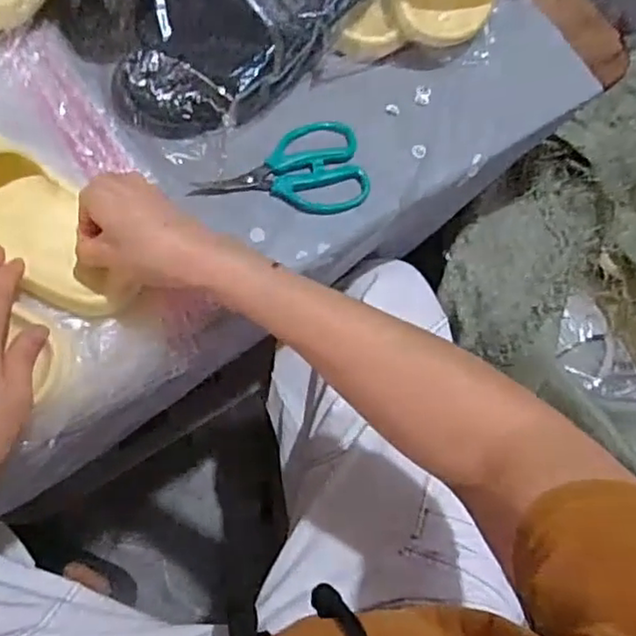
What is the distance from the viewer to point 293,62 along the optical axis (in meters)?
0.55

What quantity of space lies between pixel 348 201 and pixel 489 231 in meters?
0.30

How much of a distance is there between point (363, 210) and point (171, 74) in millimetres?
201

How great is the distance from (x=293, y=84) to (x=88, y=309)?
0.938 feet

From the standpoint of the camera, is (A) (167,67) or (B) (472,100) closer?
(A) (167,67)

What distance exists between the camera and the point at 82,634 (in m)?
0.54

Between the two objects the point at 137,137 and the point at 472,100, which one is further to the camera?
the point at 472,100

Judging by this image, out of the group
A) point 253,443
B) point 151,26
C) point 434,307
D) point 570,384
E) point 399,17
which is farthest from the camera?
point 253,443

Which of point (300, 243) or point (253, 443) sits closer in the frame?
point (300, 243)

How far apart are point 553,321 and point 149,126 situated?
0.53 meters

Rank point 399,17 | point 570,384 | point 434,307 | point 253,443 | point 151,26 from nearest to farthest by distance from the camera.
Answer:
point 151,26
point 399,17
point 434,307
point 570,384
point 253,443

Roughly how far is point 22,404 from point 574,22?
621 millimetres

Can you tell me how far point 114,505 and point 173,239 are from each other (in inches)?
31.24

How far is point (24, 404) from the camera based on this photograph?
42.3 cm

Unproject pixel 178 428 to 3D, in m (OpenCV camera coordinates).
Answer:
(-0.259, 0.199, 1.123)

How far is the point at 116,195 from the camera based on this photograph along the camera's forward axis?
42.5cm

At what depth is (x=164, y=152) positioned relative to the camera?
1.732 feet

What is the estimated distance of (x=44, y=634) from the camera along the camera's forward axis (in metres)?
0.52

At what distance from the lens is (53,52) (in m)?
0.54

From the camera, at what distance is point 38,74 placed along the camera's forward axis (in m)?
0.52

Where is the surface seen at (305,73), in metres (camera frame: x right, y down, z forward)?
(-0.016, -0.227, 0.590)

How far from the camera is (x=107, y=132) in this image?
1.716 feet

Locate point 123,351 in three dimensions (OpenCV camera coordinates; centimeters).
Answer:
(-15.4, 2.6, 48.0)
